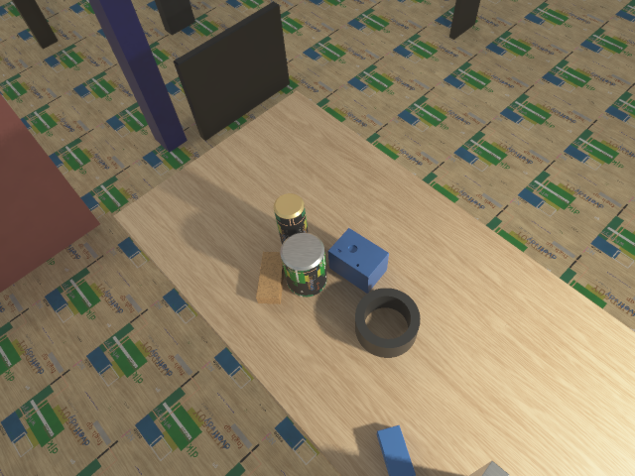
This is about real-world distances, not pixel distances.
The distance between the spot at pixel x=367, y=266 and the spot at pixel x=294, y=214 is 15 cm.
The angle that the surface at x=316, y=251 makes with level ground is 1 degree.
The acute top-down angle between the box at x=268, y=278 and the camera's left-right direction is 86 degrees.
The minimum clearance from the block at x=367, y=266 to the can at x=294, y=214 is 6 cm.
